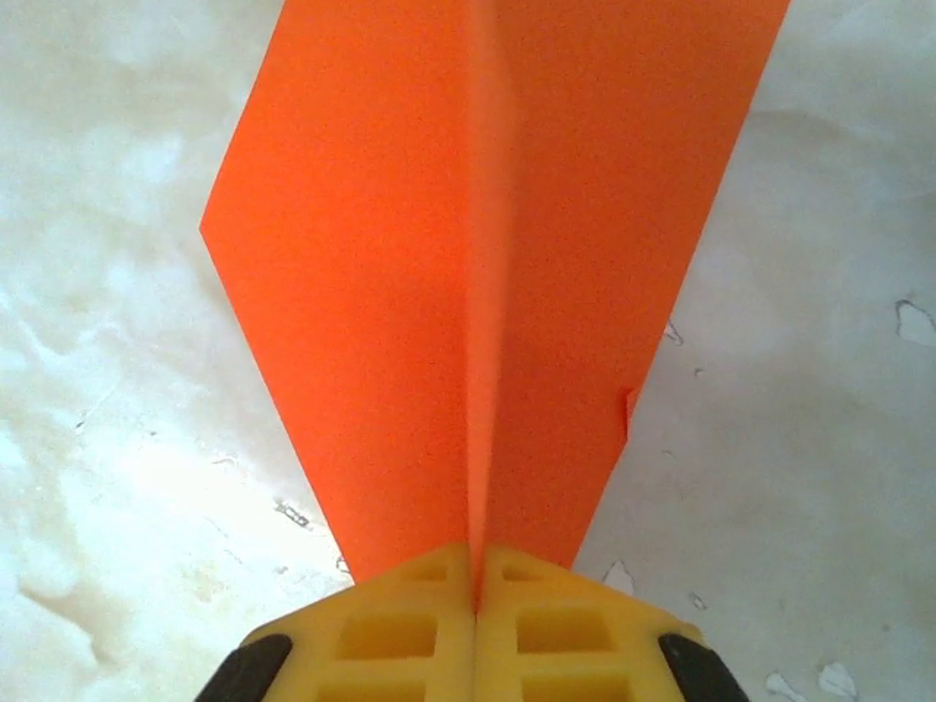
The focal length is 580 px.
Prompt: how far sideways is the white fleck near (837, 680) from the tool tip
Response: Right 7.4 centimeters.

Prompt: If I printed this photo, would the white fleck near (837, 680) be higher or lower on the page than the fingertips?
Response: Lower.

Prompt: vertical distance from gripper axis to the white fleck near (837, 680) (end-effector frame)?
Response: Down 3.6 centimeters.

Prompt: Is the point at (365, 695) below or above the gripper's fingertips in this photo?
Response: Below.

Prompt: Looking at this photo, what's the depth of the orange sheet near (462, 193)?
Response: 11.8 centimeters.

